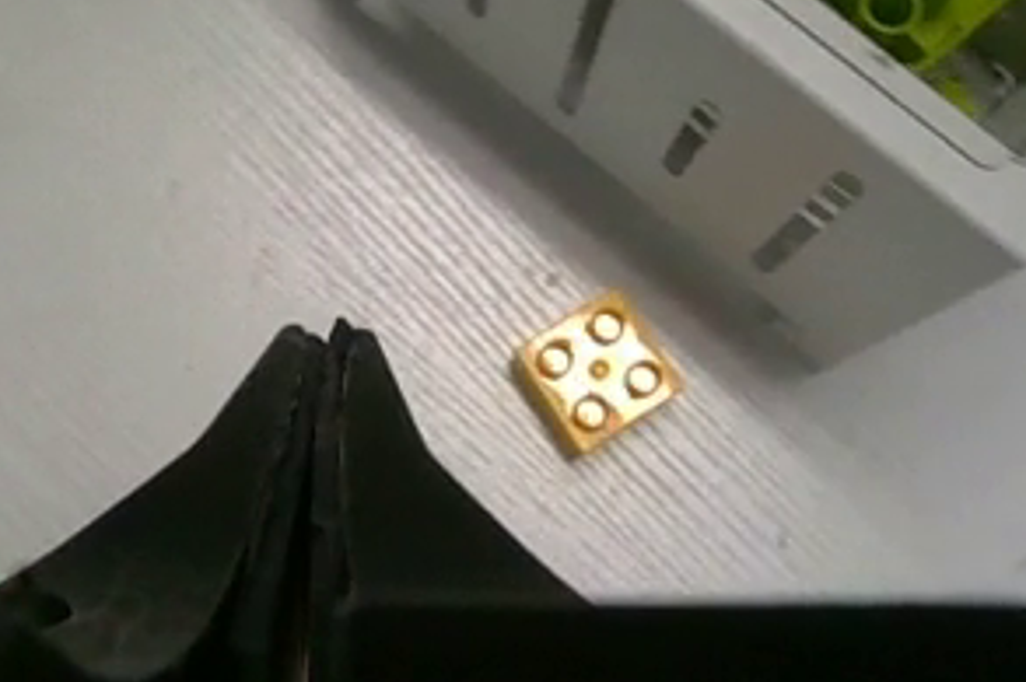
To pick up the flat yellow square brick, how wide is it across?
33 mm

How far apart, point to point, are the flat yellow square brick at (600,368) and the white slotted container at (527,15)?
94 mm

